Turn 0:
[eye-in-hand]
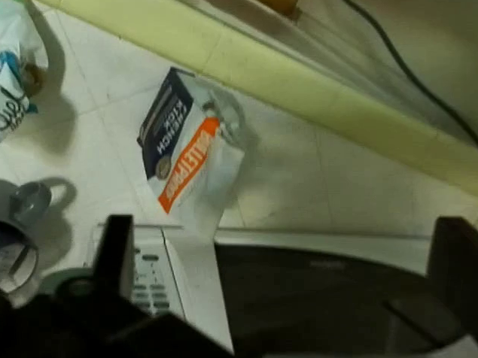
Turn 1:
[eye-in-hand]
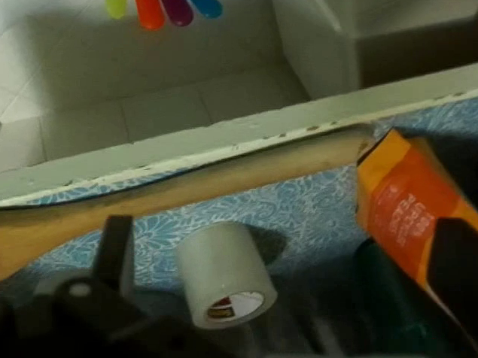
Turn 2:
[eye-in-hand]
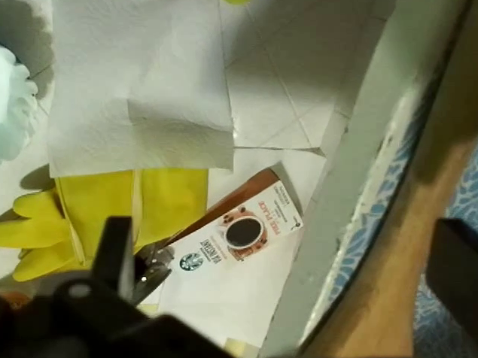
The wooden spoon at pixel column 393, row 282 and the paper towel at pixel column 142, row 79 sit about 37.4 cm from each other.
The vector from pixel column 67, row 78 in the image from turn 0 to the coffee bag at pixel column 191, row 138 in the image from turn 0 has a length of 15.5 cm.
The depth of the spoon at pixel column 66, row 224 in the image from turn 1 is 28.7 cm.
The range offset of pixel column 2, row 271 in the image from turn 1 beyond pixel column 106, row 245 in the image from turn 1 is 16.5 cm.
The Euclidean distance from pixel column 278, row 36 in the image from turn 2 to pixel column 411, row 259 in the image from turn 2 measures 41.3 cm.
